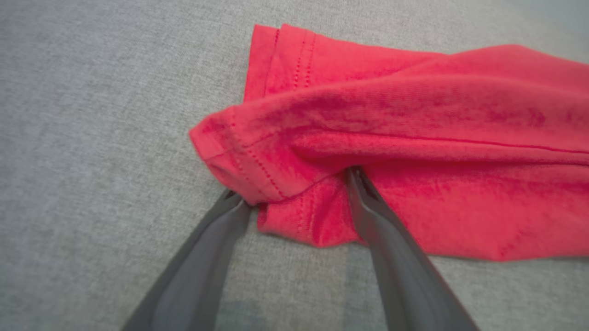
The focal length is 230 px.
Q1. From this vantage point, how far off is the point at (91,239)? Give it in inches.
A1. around 3.0in

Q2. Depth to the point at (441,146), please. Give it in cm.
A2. around 9.1cm

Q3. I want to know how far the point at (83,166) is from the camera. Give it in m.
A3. around 0.085m

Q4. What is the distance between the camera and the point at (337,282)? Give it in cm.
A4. around 8.4cm

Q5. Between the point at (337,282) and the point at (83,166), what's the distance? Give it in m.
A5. around 0.109m

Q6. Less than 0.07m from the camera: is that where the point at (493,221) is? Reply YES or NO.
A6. NO

